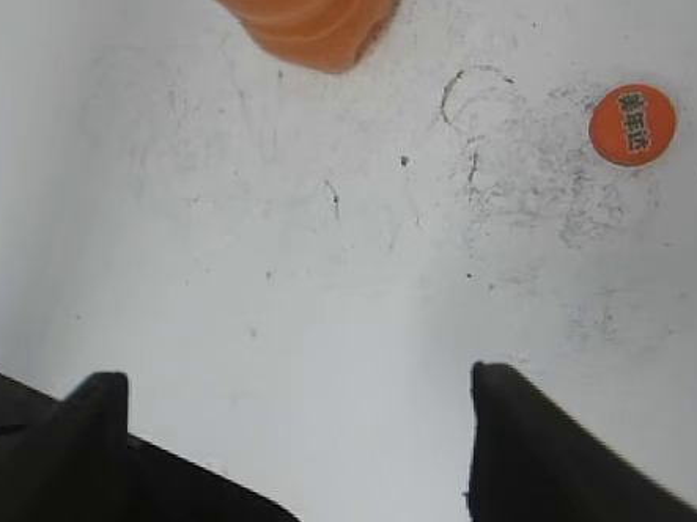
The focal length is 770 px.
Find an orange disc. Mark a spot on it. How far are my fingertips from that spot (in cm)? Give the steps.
Where the fingertips would meet: pixel (299, 432), depth: about 12.1 cm
Orange disc: pixel (633, 124), depth: about 28.6 cm
Forward = object depth - fingertip depth = 28.6 - 12.1 = 16.5 cm
Right of the fingertips: about 12.1 cm
Down from the fingertips: about -7.9 cm
Distance = sqrt(forward^2 + right^2 + down^2) = sqrt(16.5^2 + 12.1^2 + (-7.9)^2) = 21.9 cm
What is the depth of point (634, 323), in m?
0.296
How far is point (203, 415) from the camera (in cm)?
35.3
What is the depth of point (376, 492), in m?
0.327
